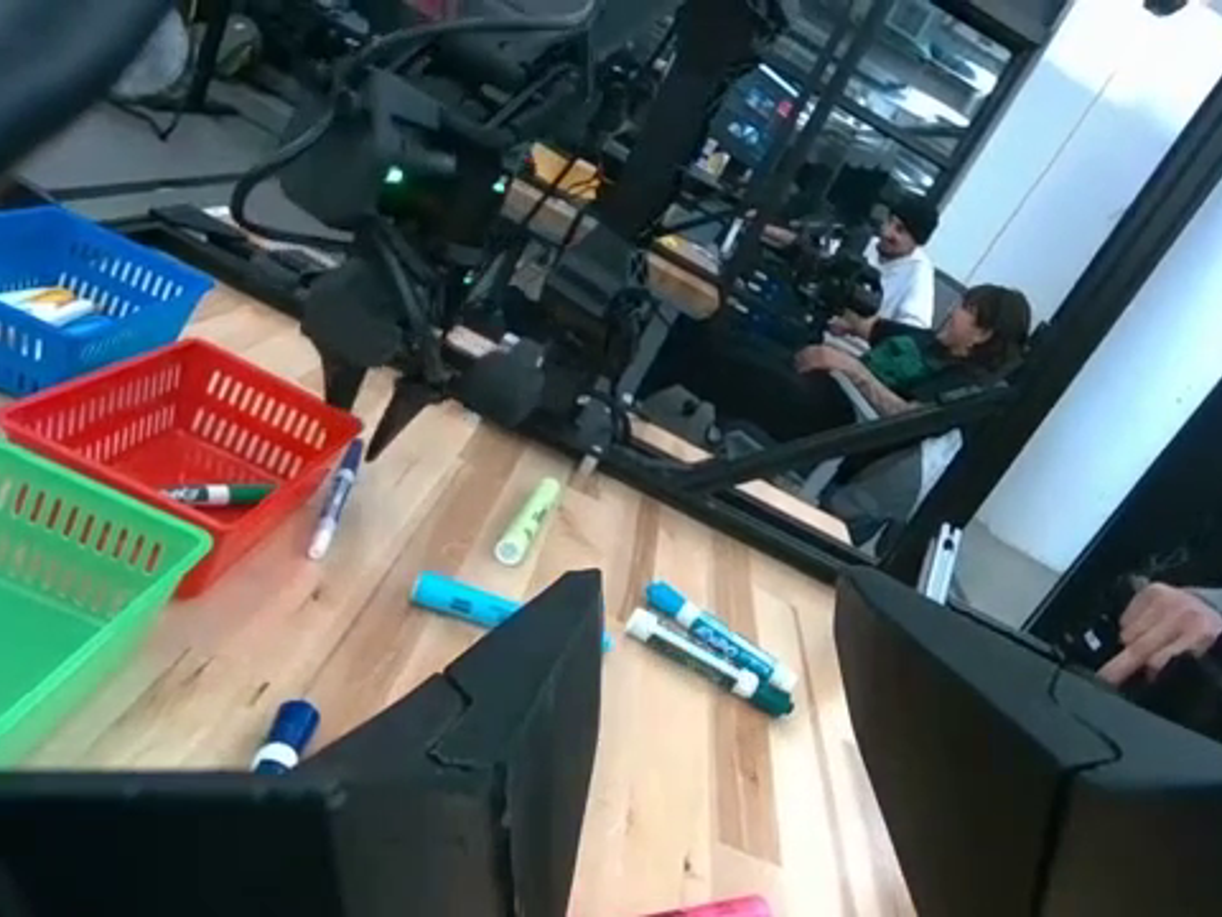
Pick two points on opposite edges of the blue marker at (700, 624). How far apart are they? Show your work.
Physical size ≈ 12.2 cm
Opposite edges: (647, 587), (793, 690)
Apparent size = sqrt((793 - 647)^2 + (690 - 587)^2) = 179 px
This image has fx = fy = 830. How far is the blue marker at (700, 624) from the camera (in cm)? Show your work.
Distance from the camera = focal length * physical size / apparent size = 830 * 12.2 / 179 = 56.6 cm
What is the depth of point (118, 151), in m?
3.239
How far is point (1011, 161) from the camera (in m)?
3.632
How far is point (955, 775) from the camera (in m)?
0.075
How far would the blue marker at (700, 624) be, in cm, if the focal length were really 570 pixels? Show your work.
Distance from the camera = focal length * physical size / apparent size = 570 * 12.2 / 179 = 38.8 cm
